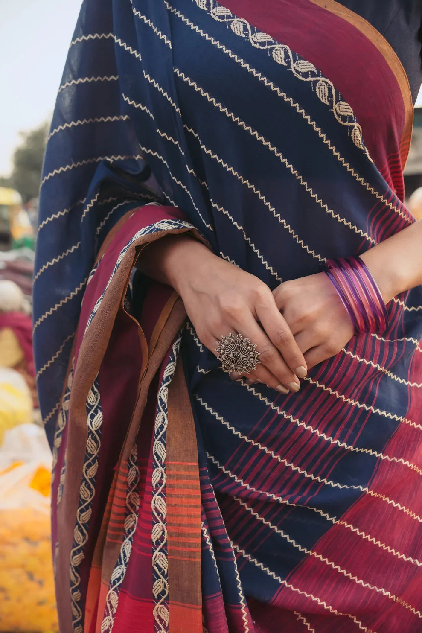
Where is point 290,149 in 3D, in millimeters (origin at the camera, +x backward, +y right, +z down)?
(-704, 110, -230)

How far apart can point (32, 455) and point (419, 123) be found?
469cm

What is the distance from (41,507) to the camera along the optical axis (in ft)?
5.40

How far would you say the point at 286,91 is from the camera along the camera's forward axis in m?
0.68

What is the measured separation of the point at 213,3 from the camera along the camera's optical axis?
71 cm

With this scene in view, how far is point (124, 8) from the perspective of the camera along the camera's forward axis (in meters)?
0.79

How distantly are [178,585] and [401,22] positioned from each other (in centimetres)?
84

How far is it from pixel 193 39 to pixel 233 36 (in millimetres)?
58

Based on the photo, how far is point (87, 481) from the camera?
0.82 metres

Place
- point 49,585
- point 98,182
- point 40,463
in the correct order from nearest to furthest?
1. point 98,182
2. point 49,585
3. point 40,463

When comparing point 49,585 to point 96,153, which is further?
point 49,585

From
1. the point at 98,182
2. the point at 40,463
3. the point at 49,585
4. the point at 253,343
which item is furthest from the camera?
the point at 40,463

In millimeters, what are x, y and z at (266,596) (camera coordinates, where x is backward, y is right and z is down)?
(-774, 83, 425)

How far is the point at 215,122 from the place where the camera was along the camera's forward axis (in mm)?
710

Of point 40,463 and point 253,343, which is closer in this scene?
point 253,343

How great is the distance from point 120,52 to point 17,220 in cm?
1120

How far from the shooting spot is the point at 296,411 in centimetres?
75

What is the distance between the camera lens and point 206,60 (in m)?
0.70

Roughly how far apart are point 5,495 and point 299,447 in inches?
51.4

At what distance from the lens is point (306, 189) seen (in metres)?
0.72

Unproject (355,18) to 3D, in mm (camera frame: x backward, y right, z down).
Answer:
(-683, 194, -399)

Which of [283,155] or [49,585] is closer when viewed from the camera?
[283,155]

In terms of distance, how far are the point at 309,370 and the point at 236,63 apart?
1.42 feet
